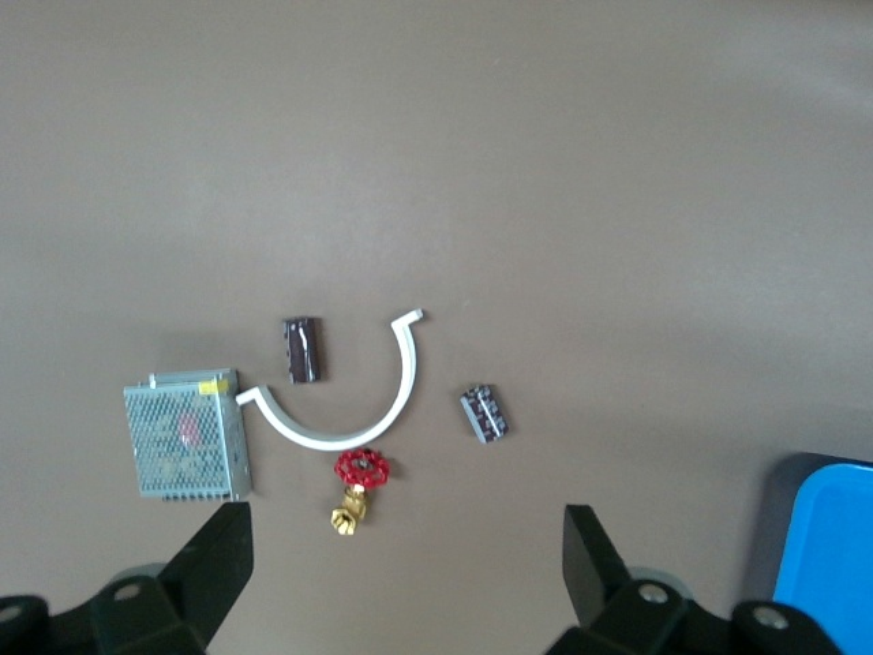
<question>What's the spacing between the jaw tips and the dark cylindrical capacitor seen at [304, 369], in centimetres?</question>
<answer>Around 35.5 cm to the dark cylindrical capacitor seen at [304, 369].</answer>
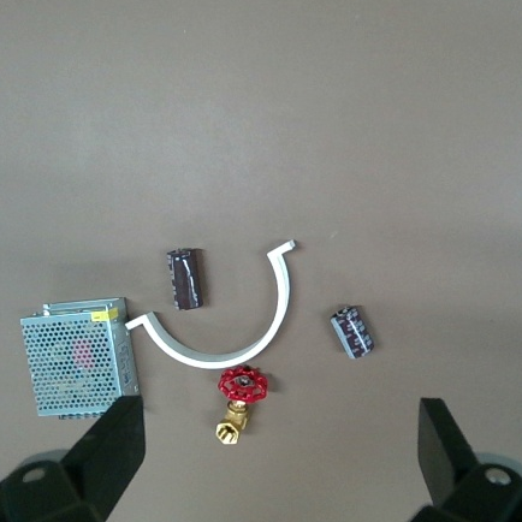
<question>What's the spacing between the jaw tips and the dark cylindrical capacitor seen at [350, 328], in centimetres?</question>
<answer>Around 30.6 cm to the dark cylindrical capacitor seen at [350, 328].</answer>
